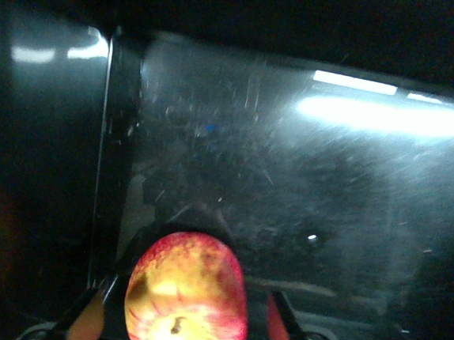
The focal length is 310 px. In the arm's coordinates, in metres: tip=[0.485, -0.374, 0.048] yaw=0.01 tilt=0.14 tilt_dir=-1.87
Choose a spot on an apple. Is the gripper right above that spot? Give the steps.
Apple: pixel (187, 306)
Spot straight below the gripper: (185, 309)
Error right in the picture ≈ 0.003 m
Error up in the picture ≈ 0.013 m
Picture right, in the arm's axes = (cos(yaw), sin(yaw)) = (cos(0.01), sin(0.01)) = (1.000, 0.010)
Picture up, in the arm's axes = (-sin(yaw), cos(yaw)) = (-0.010, 1.000)
Move = error right · picture right + error up · picture up = 0.003 · (1.000, 0.010) + 0.013 · (-0.010, 1.000) = (0.003, 0.013) m
Goal = tip + move = (0.485, -0.374) + (0.003, 0.013) = (0.488, -0.361) m
Length of the move = √(0.003² + 0.013²) = 0.013 m
Lined up (within 0.02 m)? 0.013 < 0.02, so yes
